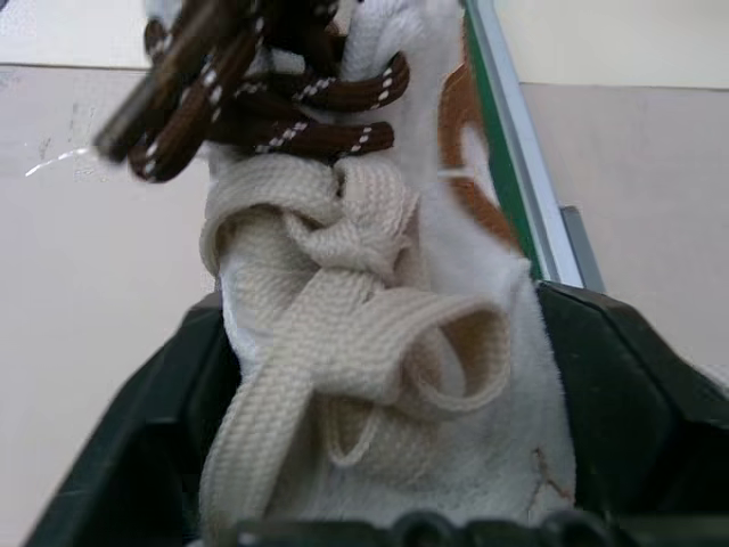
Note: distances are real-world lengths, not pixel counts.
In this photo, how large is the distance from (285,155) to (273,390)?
0.111 feet

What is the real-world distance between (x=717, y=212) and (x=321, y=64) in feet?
0.68

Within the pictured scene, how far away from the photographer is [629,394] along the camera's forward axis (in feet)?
0.21

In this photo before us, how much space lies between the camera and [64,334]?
0.648 ft

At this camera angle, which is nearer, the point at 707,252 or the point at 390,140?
the point at 390,140

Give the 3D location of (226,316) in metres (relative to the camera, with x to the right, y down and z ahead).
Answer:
(-0.021, 0.007, 0.069)

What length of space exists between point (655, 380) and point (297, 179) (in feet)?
0.19

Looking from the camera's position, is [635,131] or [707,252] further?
[635,131]

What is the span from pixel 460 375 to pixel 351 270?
0.078 ft

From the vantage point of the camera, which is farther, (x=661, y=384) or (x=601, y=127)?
(x=601, y=127)

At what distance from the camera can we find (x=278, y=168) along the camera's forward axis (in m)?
0.07

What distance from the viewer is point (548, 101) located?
23.4 centimetres

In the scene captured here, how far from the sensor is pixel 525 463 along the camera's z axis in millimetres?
75

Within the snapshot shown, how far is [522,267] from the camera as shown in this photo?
91mm

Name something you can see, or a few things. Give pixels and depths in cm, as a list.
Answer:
- shoe (376,375): 5.6 cm

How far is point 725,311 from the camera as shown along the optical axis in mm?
177

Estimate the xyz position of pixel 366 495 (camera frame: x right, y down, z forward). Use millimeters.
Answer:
(0, 33, 66)

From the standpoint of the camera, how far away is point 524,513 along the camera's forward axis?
0.07 m
